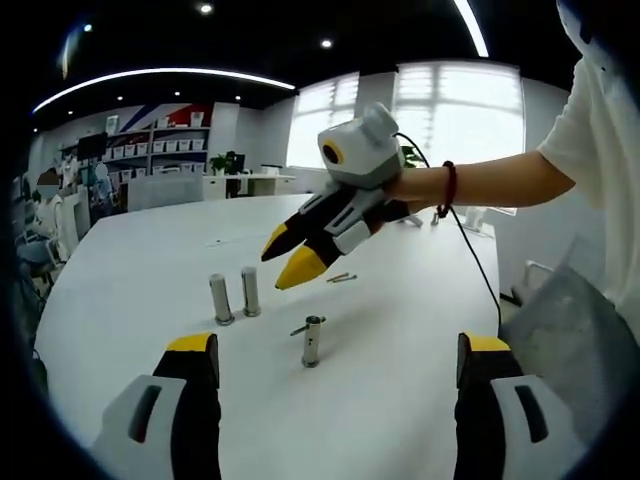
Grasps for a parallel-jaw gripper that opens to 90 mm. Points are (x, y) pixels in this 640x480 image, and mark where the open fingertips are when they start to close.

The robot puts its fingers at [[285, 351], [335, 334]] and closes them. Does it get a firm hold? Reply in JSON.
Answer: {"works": true}

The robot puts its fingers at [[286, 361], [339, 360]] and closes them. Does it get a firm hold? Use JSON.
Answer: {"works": false, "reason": "misses"}

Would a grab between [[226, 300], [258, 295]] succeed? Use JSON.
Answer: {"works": false, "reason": "finger_hits_object"}

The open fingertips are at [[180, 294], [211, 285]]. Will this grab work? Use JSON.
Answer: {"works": false, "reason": "misses"}

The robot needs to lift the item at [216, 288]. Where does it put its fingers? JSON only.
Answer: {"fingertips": [[204, 301], [236, 296]]}

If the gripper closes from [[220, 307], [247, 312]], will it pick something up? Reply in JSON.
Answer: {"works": false, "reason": "misses"}

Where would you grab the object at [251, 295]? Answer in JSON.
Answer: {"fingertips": [[234, 288], [267, 293]]}

